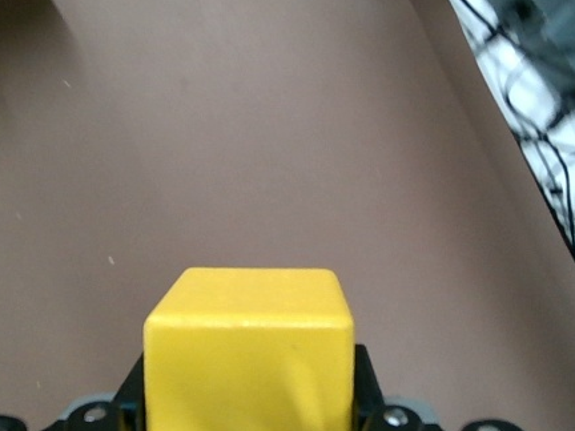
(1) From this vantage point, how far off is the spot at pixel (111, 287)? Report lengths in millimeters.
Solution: about 546 millimeters
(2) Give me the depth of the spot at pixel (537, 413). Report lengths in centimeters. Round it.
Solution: about 61 centimeters
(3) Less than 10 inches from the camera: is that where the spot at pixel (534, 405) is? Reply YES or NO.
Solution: NO
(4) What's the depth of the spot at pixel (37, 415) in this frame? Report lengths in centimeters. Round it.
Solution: about 55 centimeters
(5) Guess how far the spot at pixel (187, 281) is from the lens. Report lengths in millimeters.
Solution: about 154 millimeters
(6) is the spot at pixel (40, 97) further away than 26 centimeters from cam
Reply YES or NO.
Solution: YES
